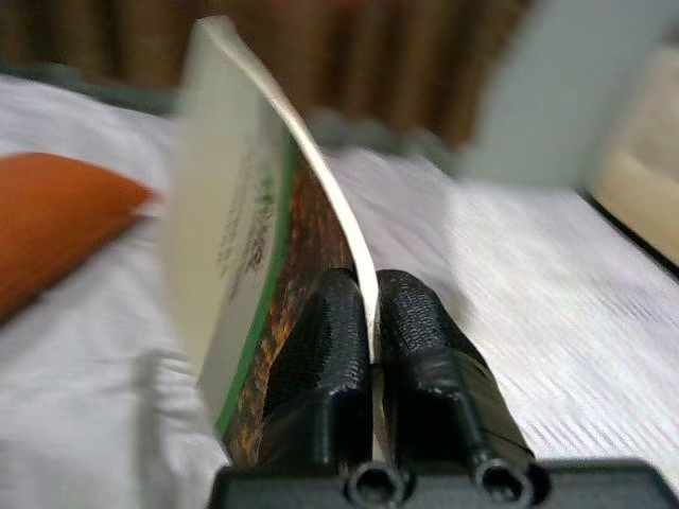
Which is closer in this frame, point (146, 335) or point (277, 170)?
point (277, 170)

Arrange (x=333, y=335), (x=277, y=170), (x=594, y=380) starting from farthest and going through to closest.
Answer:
(x=594, y=380)
(x=277, y=170)
(x=333, y=335)

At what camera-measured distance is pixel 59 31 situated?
3.212 feet

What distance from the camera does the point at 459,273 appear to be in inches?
29.82

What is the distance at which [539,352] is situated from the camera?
59.7 centimetres

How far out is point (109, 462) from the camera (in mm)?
315

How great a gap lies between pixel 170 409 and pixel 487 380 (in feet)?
1.17

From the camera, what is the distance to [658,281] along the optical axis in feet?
2.71

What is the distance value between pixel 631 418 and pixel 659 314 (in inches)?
11.87

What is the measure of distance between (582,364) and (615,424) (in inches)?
3.86

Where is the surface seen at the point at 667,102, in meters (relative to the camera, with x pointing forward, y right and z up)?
(0.901, 0.694, 0.316)

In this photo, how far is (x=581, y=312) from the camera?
703 millimetres

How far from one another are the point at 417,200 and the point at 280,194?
80.7 cm

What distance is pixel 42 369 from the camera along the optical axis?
432 mm

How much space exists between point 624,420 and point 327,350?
23.35 inches

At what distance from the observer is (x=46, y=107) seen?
1.00 metres

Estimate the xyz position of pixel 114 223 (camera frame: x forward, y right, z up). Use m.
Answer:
(0.599, -0.314, 0.040)

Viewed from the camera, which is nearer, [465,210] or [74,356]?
[74,356]

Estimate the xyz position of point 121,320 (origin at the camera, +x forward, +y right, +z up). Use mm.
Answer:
(507, -256, -81)

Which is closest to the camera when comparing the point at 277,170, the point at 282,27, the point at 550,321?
the point at 277,170

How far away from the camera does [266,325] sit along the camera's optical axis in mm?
154

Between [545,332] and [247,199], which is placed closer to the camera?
[247,199]
